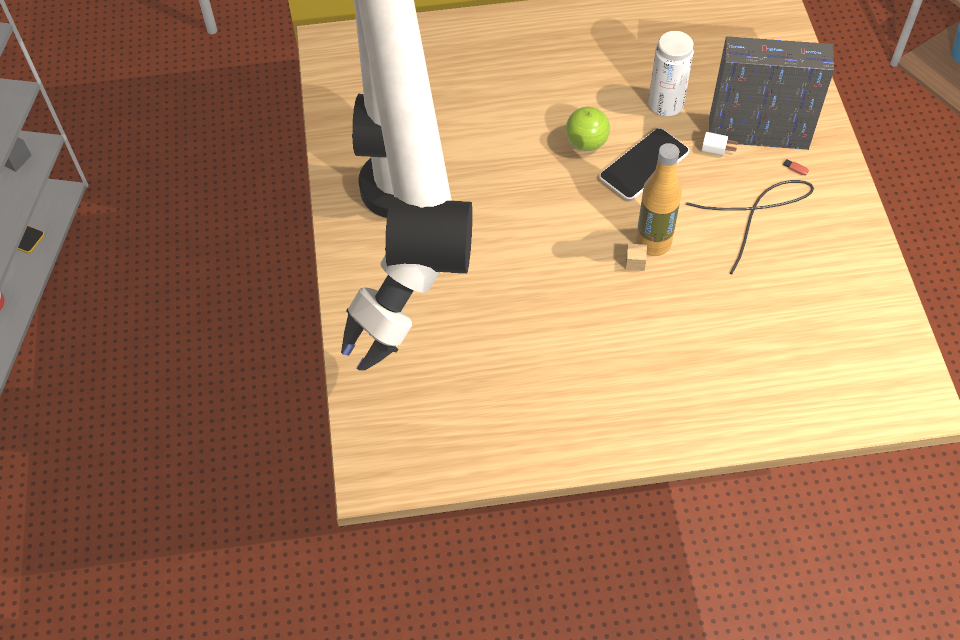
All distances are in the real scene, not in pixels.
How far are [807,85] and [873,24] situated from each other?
1.631m

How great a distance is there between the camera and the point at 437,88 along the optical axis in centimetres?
223.8

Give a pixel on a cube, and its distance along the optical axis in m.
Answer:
(636, 257), 1.994 m

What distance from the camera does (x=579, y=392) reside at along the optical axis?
6.230ft

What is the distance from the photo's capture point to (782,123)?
6.881ft

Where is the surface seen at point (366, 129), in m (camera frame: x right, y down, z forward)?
(-0.178, -0.298, 1.934)

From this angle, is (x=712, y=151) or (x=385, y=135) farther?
(x=712, y=151)

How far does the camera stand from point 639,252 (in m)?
1.999

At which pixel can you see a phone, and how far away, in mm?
[639, 164], 2125 mm

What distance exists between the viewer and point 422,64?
66.84 inches

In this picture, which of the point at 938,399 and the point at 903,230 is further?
the point at 903,230

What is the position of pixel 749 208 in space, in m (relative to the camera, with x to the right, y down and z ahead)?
(0.453, -0.187, 2.076)

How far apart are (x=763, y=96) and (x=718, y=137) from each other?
0.112 meters

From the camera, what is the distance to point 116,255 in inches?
121.88

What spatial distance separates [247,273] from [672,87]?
4.376ft

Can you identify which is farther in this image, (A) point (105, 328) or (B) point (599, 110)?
(A) point (105, 328)

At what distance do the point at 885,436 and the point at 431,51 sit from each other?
1062 millimetres

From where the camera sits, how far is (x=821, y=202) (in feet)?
6.841

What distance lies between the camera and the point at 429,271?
5.519 feet
